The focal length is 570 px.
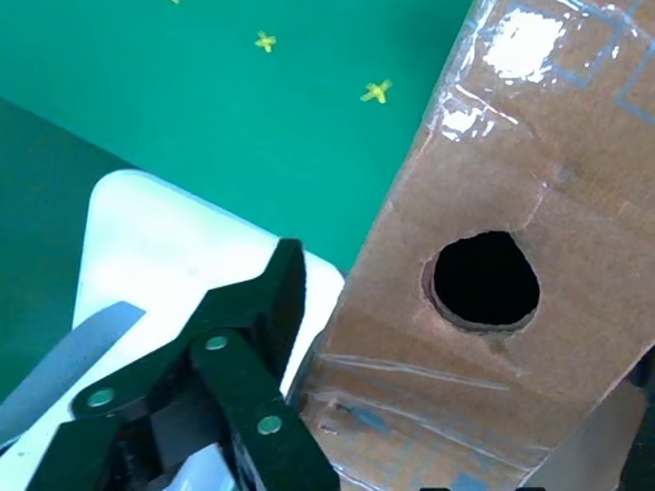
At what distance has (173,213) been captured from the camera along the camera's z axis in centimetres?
43.7

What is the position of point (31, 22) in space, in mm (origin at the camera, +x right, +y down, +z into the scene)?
(-190, -145, 397)

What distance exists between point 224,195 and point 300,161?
6.9 centimetres

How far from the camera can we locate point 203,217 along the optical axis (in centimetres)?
43.1

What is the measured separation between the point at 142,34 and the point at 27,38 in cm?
8.8

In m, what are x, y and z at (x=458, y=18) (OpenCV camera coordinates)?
(0.071, -0.124, 0.299)

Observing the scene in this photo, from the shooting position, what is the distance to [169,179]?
428 millimetres

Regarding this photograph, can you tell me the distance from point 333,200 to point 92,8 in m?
0.191

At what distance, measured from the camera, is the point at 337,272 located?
42.0cm

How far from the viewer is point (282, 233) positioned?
1.375 feet

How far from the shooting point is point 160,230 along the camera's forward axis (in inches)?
17.70

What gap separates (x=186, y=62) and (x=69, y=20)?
0.081 m

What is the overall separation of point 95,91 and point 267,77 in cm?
12.9

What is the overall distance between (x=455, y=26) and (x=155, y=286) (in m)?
0.309

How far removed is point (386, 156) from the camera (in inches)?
14.11

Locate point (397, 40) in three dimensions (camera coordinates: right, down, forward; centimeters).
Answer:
(4.0, -11.6, 31.7)

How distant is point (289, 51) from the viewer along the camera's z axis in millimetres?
344

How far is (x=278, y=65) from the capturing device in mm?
351
